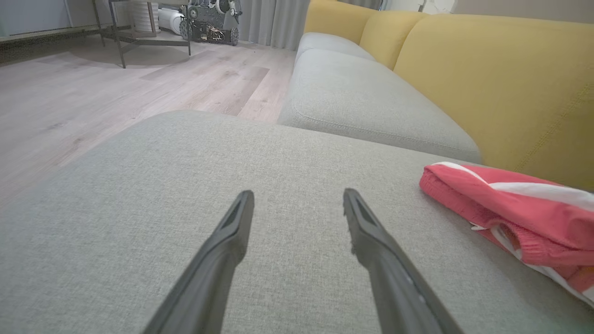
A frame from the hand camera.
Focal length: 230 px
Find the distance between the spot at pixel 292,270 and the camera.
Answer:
Around 18.1 cm
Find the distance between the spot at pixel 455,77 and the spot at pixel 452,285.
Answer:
Around 91.0 cm
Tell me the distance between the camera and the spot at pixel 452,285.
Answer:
Around 19.1 cm
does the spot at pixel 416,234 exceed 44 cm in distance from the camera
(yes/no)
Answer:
No
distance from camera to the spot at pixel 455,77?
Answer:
Around 82.5 cm
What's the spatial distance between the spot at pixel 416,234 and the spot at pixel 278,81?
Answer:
Around 190.8 cm
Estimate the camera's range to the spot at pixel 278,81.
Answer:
Around 190.7 cm
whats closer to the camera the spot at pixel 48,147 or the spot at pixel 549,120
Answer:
The spot at pixel 549,120
